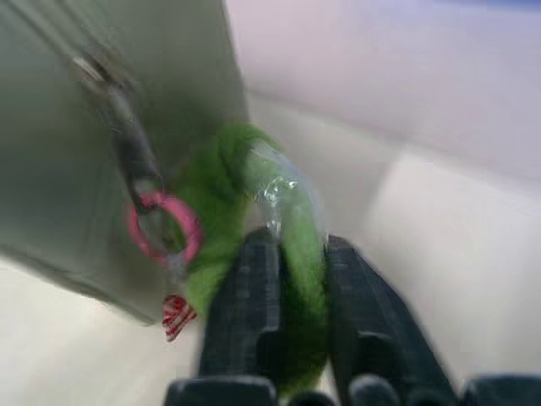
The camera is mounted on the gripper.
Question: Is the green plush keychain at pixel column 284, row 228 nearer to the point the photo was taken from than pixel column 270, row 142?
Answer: Yes

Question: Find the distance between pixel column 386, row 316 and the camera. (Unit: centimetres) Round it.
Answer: About 6 centimetres.

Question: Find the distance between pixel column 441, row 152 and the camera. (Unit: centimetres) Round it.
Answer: Somewhere near 18 centimetres.

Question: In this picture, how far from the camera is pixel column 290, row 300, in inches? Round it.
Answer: 3 inches or so.

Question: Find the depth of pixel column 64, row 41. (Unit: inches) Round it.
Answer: Pixel column 64, row 41 sits about 3 inches away.

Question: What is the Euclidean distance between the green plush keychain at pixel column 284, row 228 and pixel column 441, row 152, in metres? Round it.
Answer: roughly 0.14 metres

